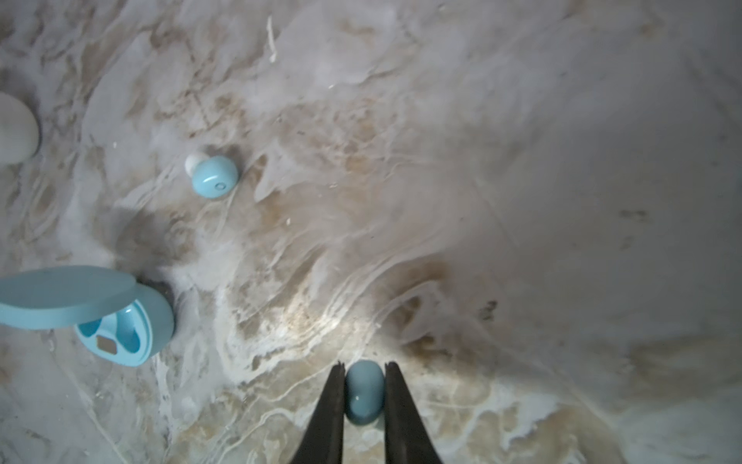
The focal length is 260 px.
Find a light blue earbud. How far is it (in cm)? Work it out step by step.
Position in the image: (215, 176)
Endpoints: (192, 181), (234, 164)
Apparent span = √((234 - 192)² + (181 - 164)²) = 45 px
Real span ≈ 2.0 cm
Depth = focal length · real span / apparent span = 260 · 2.0 / 45 = 11.6 cm
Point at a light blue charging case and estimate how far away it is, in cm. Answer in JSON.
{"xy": [75, 297], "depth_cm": 11.2}
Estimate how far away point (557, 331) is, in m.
0.101
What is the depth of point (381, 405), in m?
0.088
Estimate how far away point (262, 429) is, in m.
0.144
